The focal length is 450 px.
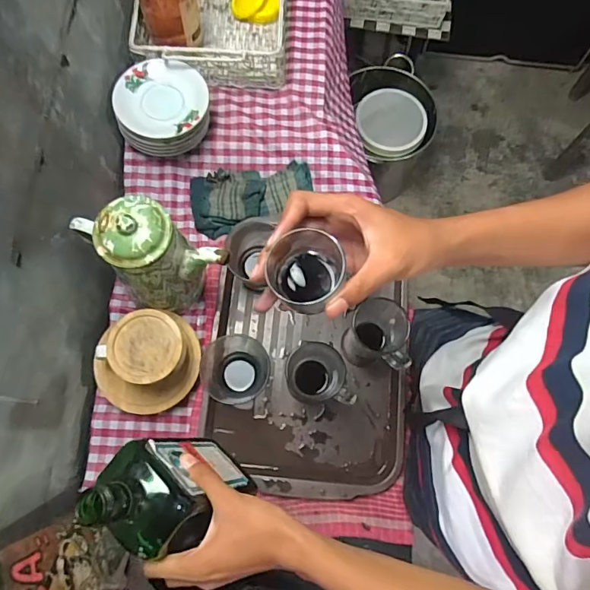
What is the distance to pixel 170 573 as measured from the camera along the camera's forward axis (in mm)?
373

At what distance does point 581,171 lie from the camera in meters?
1.73

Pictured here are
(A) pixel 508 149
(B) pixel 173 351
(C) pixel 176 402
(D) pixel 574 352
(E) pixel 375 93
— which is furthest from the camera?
(A) pixel 508 149

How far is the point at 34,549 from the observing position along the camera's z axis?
1.657 ft

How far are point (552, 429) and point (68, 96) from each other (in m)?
0.67

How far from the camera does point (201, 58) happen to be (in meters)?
0.73

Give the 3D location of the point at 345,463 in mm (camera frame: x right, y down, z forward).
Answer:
(75, 251, 665)

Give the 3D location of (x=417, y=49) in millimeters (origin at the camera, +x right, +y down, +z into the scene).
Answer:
(482, -963, 1751)

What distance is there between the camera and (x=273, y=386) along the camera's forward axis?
703 mm

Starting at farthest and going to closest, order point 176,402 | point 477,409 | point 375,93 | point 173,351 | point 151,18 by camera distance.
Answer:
point 375,93
point 151,18
point 176,402
point 173,351
point 477,409

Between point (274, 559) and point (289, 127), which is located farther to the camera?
point (289, 127)

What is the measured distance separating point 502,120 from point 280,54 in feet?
4.49

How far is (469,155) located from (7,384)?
1684 mm

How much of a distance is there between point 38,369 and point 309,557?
407 mm

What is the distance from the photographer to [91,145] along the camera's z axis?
2.242ft

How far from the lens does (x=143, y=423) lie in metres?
0.68

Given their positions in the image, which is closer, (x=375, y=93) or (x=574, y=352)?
(x=574, y=352)

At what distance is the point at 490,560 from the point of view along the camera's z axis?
442 millimetres

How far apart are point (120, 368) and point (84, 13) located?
0.51 m

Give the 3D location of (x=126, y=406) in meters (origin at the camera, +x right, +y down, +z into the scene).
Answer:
(-0.246, 0.163, 0.652)

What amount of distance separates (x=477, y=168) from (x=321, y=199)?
5.144ft

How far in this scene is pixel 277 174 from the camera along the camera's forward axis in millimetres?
785
